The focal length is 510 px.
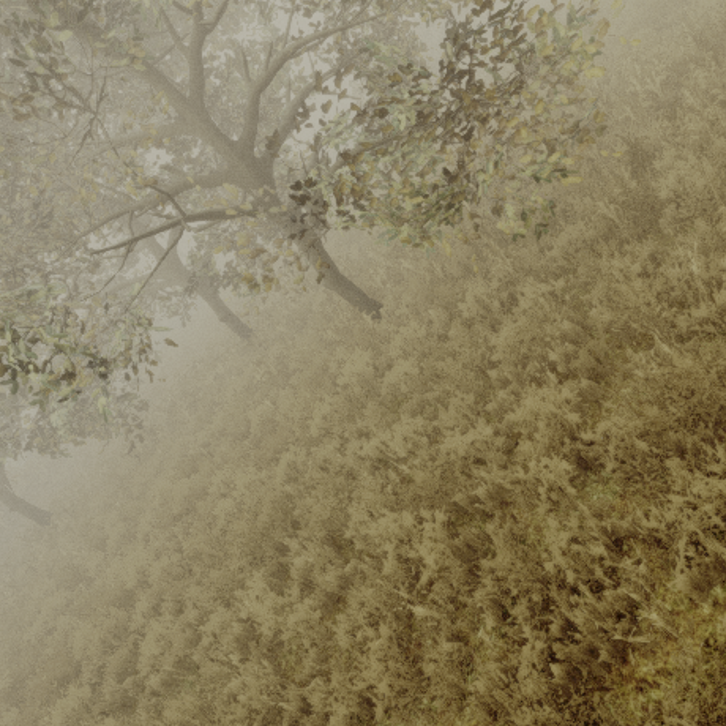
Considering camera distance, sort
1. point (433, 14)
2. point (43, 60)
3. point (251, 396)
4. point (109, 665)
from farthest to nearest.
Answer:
point (251, 396) > point (109, 665) > point (433, 14) > point (43, 60)

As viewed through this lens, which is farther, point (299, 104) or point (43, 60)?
point (299, 104)

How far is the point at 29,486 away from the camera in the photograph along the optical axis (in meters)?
24.4

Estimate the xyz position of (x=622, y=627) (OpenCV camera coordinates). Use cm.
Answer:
(161, 162, 313)

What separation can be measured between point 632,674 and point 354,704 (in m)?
2.10

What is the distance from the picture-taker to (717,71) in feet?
18.0

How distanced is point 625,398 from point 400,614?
274 cm

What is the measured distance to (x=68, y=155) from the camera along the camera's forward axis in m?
9.88

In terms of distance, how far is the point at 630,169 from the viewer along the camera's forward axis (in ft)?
19.6

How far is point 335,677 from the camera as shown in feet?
14.0

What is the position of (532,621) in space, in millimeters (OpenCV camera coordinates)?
(1193, 1778, 3576)

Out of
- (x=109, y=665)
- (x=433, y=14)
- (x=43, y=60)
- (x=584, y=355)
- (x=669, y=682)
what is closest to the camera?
(x=669, y=682)

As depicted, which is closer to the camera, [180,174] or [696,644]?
[696,644]

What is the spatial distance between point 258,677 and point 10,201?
8.28 metres

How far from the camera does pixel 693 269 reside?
409 centimetres

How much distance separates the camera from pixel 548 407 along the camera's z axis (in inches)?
164

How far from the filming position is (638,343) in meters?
4.62

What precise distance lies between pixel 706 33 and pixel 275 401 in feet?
31.7

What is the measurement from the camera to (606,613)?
3.26m

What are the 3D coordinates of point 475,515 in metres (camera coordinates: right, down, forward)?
(1.08, 1.42, 4.83)

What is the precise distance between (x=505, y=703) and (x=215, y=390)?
12.0 meters

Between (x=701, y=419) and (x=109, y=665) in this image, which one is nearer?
(x=701, y=419)

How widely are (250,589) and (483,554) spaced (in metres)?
2.84
